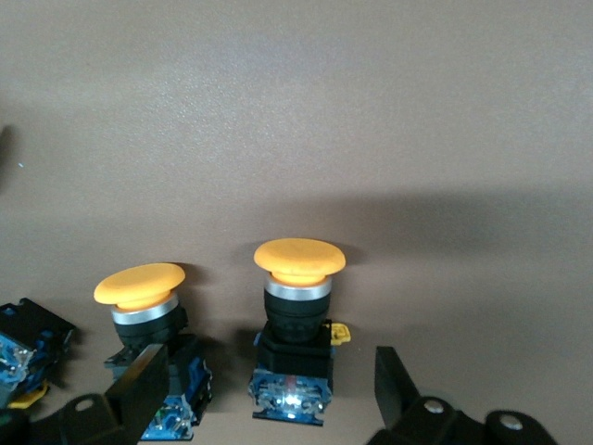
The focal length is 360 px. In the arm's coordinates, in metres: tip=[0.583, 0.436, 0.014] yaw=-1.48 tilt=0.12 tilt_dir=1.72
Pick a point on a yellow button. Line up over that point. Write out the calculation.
Yellow button: pixel (299, 261)
Spot straight below the gripper: (275, 354)
Gap right in the image ~ 0.012 m
Gap up in the image ~ 0.046 m
Image right, in the arm's axes = (cos(yaw), sin(yaw)) = (cos(-1.48), sin(-1.48)) = (0.091, -0.996)
Image up, in the arm's axes = (-sin(yaw), cos(yaw)) = (0.996, 0.091)
Move = gap right * image right + gap up * image up = 0.012 * (0.091, -0.996) + 0.046 * (0.996, 0.091) = (0.047, -0.008) m
New position = tip + move = (0.583, 0.436) + (0.047, -0.008) = (0.630, 0.428) m
Distance to move = sqrt(0.047**2 + (-0.008)**2) = 0.048 m
Lined up to begin with (within 0.02 m)? 0.048 >= 0.02, so no
